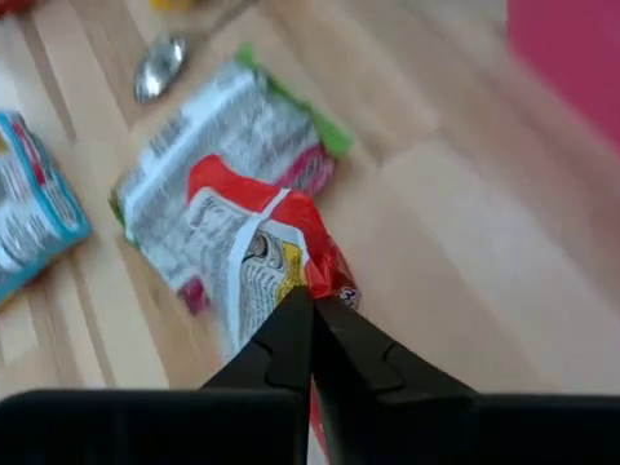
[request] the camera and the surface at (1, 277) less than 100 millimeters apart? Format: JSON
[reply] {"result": false}
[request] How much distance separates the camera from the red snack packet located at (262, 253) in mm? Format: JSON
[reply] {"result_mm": 114}
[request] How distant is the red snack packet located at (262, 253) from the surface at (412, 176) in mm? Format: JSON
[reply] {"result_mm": 155}
